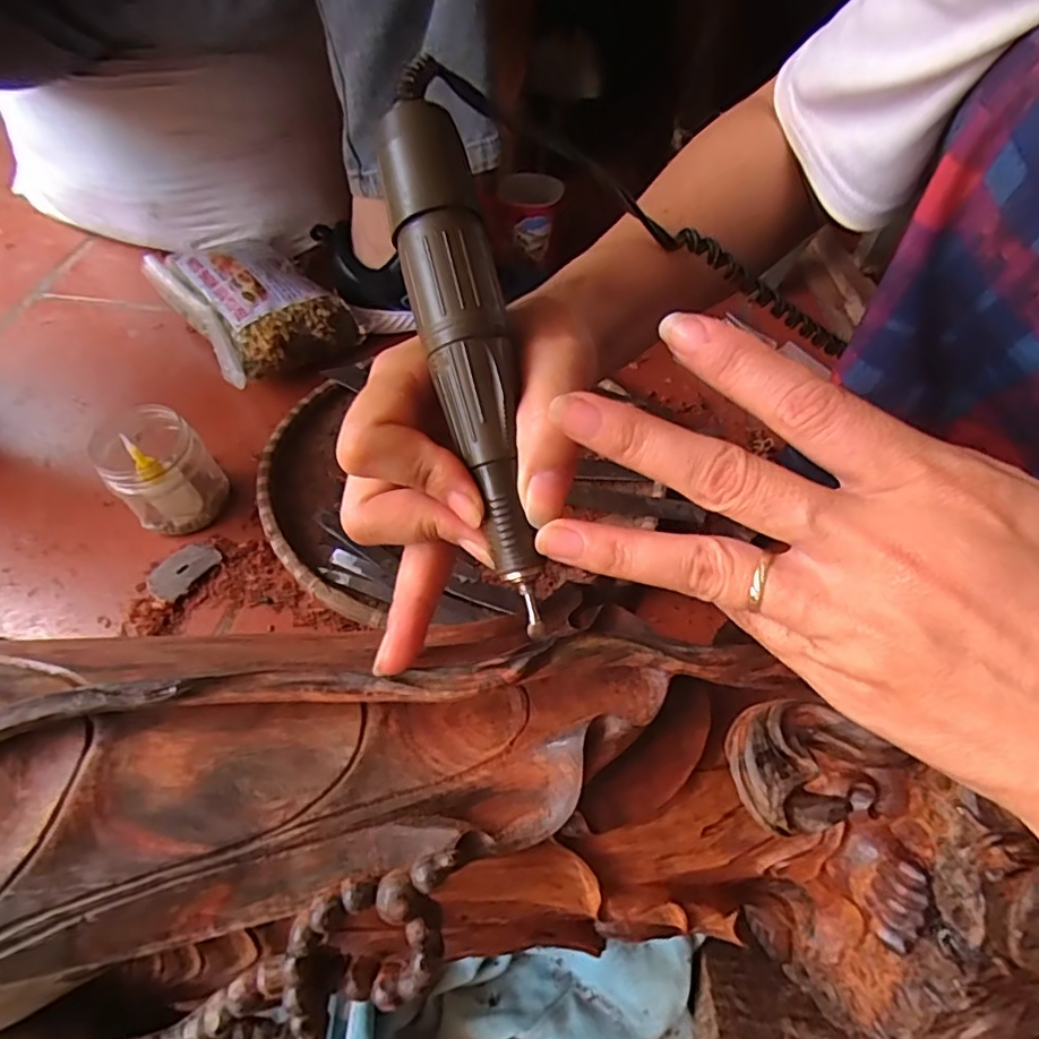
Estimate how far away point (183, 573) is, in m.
0.503
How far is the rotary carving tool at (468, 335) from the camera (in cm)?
19.3
